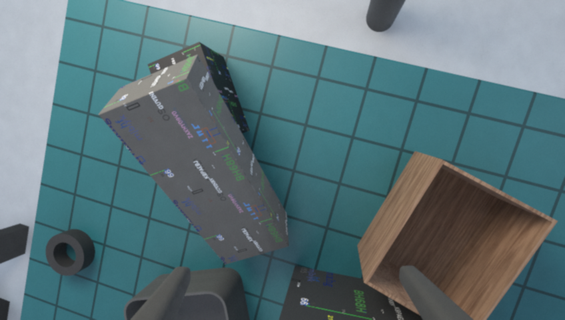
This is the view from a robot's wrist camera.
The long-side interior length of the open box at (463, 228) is 0.115 meters.
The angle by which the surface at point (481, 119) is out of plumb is 90°.
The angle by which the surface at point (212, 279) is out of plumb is 0°.
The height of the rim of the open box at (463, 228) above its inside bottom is 0.086 meters.
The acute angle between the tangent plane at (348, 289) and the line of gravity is 0°.
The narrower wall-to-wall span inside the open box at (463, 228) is 0.091 meters.
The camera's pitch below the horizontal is 79°.
